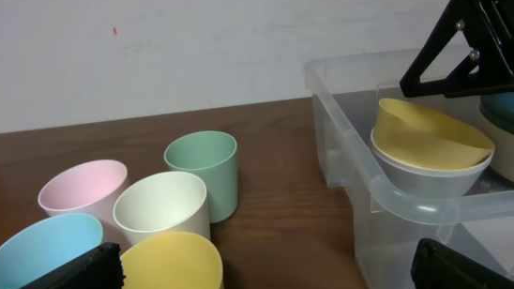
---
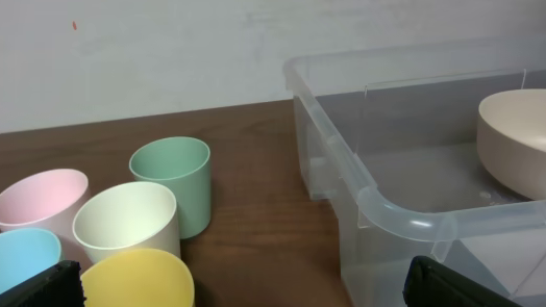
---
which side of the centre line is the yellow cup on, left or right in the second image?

left

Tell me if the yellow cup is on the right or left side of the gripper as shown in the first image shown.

right

